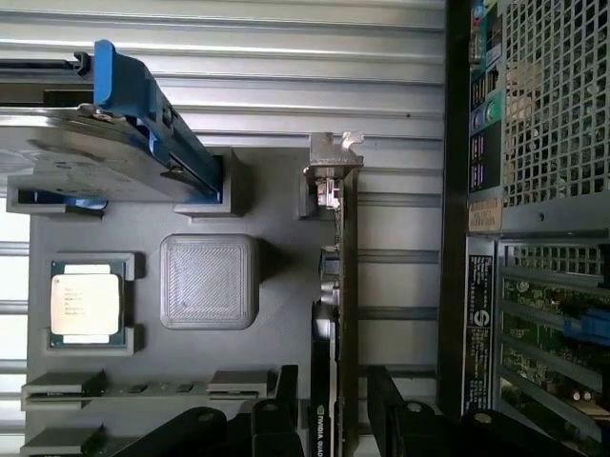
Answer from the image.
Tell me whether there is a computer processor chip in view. Yes, a processor chip is sitting in the grey holder on the left.
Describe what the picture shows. A top-down view shows a grey holder with computer parts on a ridged metallic surface, next to an open computer case, with black gripper fingers at the bottom.
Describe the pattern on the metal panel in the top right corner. It is perforated with a grid of many small holes.
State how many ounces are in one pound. There are 16 ounces in one pound.
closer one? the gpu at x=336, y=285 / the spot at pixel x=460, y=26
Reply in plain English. It's the gpu at x=336, y=285.
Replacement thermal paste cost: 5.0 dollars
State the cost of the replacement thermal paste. The replacement thermal paste costs 5.0 dollars.
